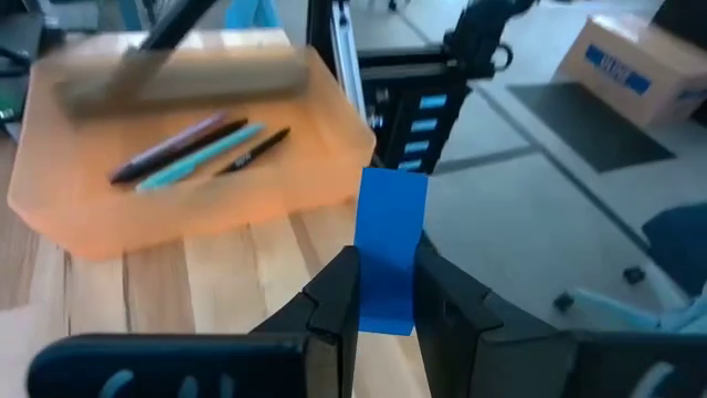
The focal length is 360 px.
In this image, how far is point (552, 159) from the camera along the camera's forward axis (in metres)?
1.92

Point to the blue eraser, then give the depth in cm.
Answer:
(389, 249), 9.8 cm

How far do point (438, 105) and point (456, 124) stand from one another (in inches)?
61.22

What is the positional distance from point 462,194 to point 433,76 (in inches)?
47.23

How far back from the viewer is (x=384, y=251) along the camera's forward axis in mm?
98

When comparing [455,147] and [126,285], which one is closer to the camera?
[126,285]

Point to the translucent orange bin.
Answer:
(330,155)

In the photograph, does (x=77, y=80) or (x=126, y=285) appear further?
(x=77, y=80)

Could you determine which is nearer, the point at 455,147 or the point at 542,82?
the point at 455,147

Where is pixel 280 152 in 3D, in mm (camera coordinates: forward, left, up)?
(373, 79, 53)

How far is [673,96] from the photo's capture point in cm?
218.3

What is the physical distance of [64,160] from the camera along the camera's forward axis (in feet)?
0.98

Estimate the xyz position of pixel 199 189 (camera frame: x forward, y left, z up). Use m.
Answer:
(0.256, 0.112, 0.009)

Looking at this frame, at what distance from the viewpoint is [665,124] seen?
238.1cm

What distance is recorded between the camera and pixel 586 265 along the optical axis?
1.46 m

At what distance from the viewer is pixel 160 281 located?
26.5 cm

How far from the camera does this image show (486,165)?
1.80 m

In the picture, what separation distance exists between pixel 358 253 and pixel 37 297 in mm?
268

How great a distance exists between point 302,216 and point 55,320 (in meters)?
0.19
